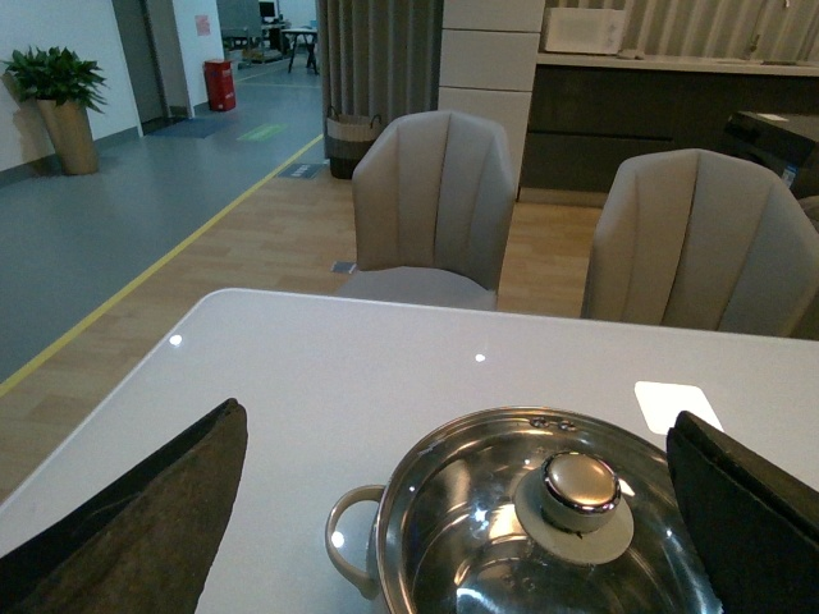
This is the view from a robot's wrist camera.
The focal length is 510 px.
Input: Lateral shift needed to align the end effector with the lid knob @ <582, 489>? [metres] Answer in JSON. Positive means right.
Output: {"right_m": 0.088}
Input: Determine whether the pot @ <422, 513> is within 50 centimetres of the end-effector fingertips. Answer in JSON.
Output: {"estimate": true}
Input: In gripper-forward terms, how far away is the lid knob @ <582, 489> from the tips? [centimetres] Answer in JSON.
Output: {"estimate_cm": 12.0}
